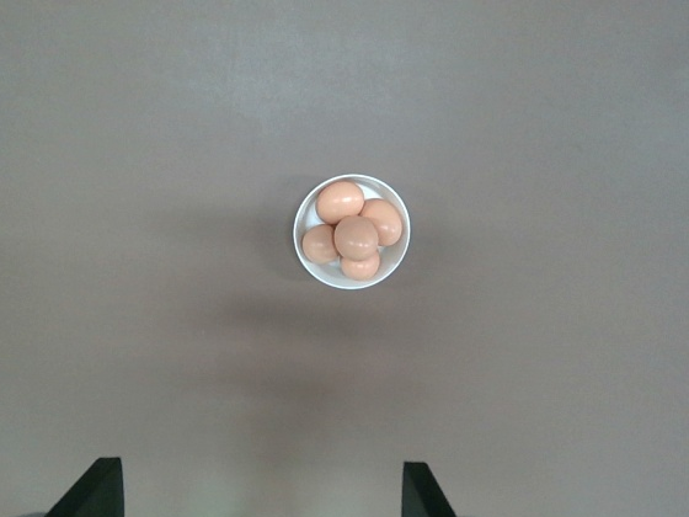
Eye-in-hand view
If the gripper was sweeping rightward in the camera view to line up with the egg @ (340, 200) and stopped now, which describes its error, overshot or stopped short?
stopped short

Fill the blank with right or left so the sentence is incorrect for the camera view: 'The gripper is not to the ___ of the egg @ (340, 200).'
left

